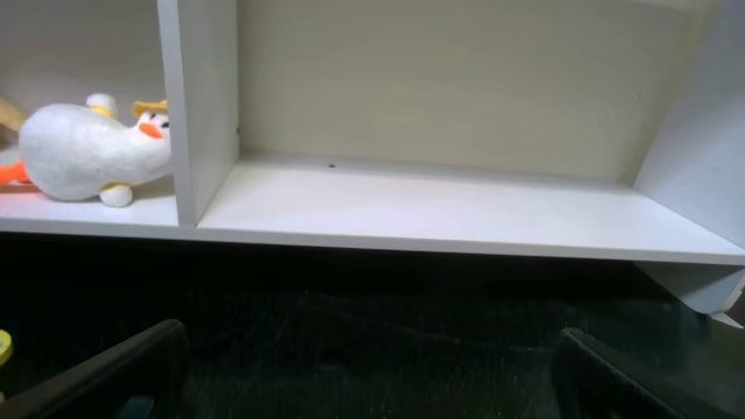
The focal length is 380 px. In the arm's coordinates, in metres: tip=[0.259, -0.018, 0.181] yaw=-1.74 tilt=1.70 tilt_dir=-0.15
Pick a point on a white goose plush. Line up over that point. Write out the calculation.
White goose plush: at (89, 156)
Where the gripper would land: below the image
Gap right in the image ≈ -0.226 m
Gap up in the image ≈ 0.182 m
Image right, in the arm's axes = (cos(yaw), sin(yaw)) = (cos(-1.74), sin(-1.74)) = (-0.168, -0.986)
Image up, in the arm's axes = (-sin(yaw), cos(yaw)) = (0.986, -0.168)
Move = gap right × image right + gap up × image up = -0.226 × (-0.168, -0.986) + 0.182 × (0.986, -0.168) = (0.217, 0.192) m
Goal = tip + move = (0.259, -0.018) + (0.217, 0.192) = (0.476, 0.174) m
Length of the move = √(0.217² + 0.192²) = 0.290 m
Already lined up (within 0.02 m)? 0.290 ≥ 0.02, so no
